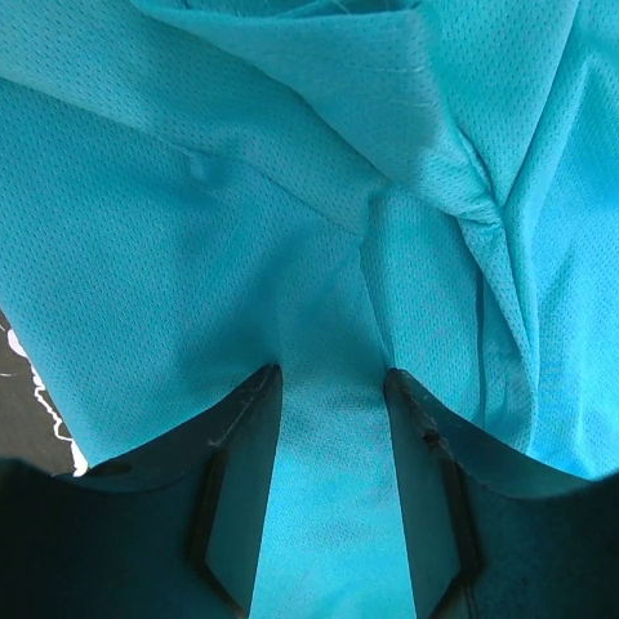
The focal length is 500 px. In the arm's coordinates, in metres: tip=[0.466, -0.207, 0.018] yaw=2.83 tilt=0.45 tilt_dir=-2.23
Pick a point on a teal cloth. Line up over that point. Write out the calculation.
Teal cloth: pixel (485, 199)
Spot straight below the gripper: (330, 379)
Error right in the image: about 0.037 m
Error up in the image: about 0.055 m
Image right, in the arm's axes = (cos(yaw), sin(yaw)) = (cos(2.83), sin(2.83)) = (-0.952, 0.307)
Image up, in the arm's axes = (-sin(yaw), cos(yaw)) = (-0.307, -0.952)
Move = error right * image right + error up * image up = 0.037 * (-0.952, 0.307) + 0.055 * (-0.307, -0.952) = (-0.052, -0.041) m
New position = tip + move = (0.466, -0.207) + (-0.052, -0.041) = (0.414, -0.248) m
Length of the move = sqrt((-0.052)^2 + (-0.041)^2) = 0.066 m
Lined up before moving (within 0.02 m)? 0.066 >= 0.02, so no
